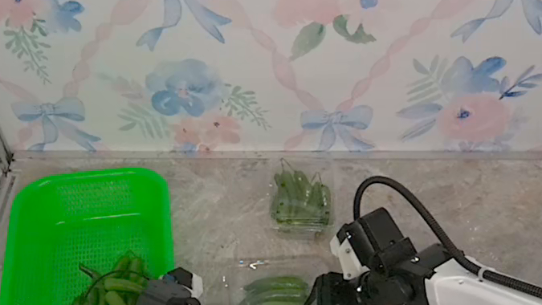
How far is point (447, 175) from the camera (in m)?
1.21
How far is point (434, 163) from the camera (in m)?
1.23
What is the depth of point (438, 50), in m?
1.07
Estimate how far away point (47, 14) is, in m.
1.02
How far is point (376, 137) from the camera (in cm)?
123.8
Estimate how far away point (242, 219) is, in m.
1.13
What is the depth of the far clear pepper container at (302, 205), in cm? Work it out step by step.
Opposite edges: (268, 198), (336, 212)
Physical size ≈ 12.8 cm
Apparent size = √((336 − 268)² + (212 − 198)²) = 69 px
Focal length ≈ 600 px
Depth = focal length × physical size ÷ apparent size = 600 × 12.8 ÷ 69 = 111.3 cm
